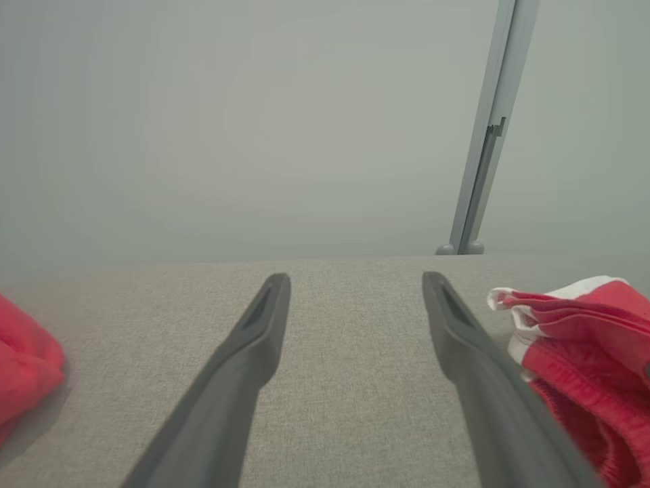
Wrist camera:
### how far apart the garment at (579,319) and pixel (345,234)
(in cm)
53 cm

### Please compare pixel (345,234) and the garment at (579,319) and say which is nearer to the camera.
The garment at (579,319)

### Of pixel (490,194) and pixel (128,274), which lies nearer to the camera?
Pixel (128,274)

